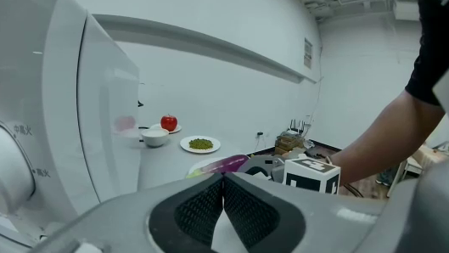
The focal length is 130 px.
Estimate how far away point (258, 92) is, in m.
1.755
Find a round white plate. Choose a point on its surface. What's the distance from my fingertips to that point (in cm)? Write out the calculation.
Where the fingertips would meet: pixel (234, 168), depth ≈ 11.0 cm
Round white plate: pixel (185, 143), depth ≈ 47.1 cm
Ahead = object depth − fingertip depth = 47.1 − 11.0 = 36.1 cm
Right of the fingertips ≈ -16.0 cm
Down from the fingertips ≈ 7.4 cm
Distance = √(ahead² + right² + down²) = √(36.1² + (-16.0)² + 7.4²) = 40.2 cm
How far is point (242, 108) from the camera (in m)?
1.637
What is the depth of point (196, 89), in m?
1.262
